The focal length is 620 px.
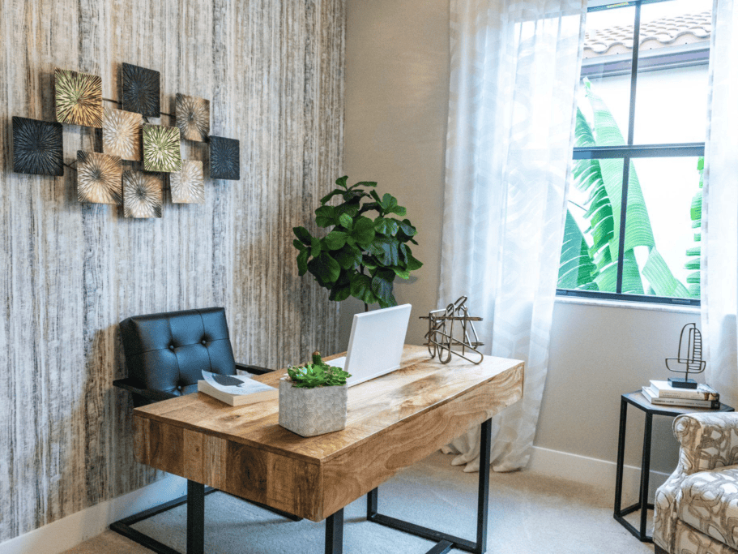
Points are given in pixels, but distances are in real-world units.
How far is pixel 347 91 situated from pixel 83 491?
261 cm

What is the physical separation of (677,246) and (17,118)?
2.95 meters

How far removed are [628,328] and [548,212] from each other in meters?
0.69

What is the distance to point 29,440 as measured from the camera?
88.4 inches

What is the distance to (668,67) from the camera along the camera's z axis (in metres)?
3.05

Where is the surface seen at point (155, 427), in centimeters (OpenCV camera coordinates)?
(-60, 43, 174)

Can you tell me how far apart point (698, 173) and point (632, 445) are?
1374 mm

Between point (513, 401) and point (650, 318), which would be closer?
point (513, 401)

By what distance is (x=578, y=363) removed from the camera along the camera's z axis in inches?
123

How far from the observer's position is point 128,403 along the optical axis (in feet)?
8.50

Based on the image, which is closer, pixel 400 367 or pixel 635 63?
pixel 400 367

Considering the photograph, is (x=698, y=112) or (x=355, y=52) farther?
(x=355, y=52)

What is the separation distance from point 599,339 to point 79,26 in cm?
268

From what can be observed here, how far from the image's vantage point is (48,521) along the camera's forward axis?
2.33 m

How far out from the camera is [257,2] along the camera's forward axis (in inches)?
121

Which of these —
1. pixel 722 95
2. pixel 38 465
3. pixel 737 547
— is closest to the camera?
pixel 737 547

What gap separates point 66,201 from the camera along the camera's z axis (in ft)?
7.60

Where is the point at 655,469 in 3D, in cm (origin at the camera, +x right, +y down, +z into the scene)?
(139, 93, 296)

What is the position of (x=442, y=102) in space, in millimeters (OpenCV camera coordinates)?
(412, -974, 3436)

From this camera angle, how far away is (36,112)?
2.20m

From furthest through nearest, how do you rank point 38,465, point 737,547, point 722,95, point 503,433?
point 503,433 → point 722,95 → point 38,465 → point 737,547

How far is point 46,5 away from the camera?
2205 millimetres

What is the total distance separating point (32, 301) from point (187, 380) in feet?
2.21
